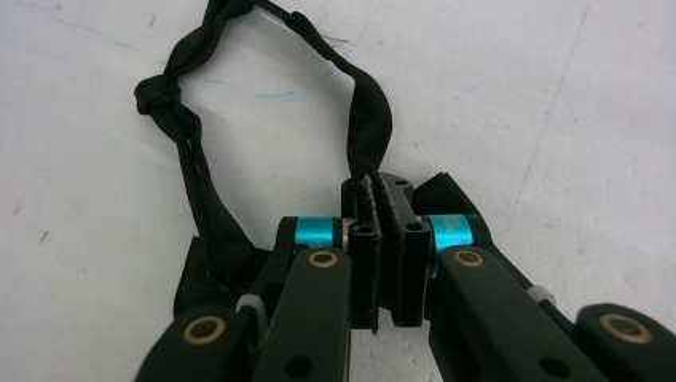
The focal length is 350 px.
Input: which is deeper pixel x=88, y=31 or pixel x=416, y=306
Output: Pixel x=88, y=31
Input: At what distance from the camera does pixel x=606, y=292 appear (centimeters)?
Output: Around 11.4 cm
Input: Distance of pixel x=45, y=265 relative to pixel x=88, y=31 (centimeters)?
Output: Around 8.9 cm
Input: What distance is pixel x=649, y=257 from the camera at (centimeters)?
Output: Around 11.5 cm
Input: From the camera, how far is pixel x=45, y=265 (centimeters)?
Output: Around 12.2 cm
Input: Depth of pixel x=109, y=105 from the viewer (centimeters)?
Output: Around 12.8 cm
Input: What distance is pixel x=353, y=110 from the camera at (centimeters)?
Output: Around 11.8 cm
